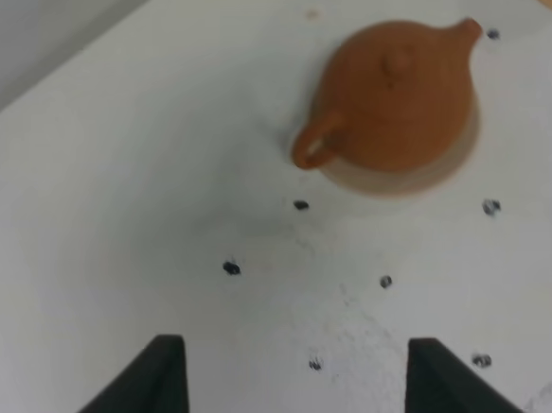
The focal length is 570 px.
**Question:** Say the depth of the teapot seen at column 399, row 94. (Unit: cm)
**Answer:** 31.8

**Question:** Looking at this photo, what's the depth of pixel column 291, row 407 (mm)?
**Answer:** 332

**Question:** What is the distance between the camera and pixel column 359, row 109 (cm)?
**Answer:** 32.2

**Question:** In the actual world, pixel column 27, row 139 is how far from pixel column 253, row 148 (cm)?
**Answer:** 17.3

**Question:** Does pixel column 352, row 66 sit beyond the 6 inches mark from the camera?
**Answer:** Yep

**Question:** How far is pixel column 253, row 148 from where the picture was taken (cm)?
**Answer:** 39.6

